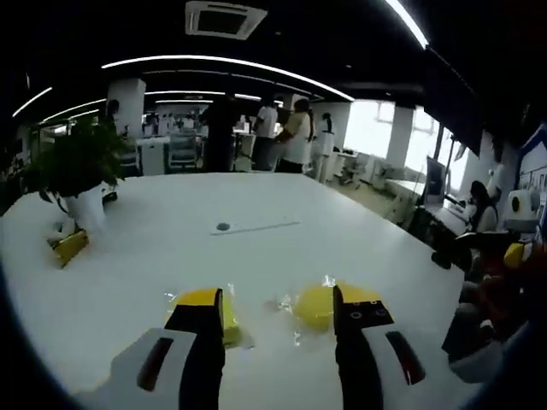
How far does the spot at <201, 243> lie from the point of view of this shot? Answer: 42 centimetres
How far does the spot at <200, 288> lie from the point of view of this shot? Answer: 29 centimetres
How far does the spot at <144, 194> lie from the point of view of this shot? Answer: 61 centimetres
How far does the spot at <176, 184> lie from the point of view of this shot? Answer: 77 centimetres
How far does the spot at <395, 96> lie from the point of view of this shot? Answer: 360 centimetres
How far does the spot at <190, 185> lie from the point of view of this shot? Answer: 76 centimetres
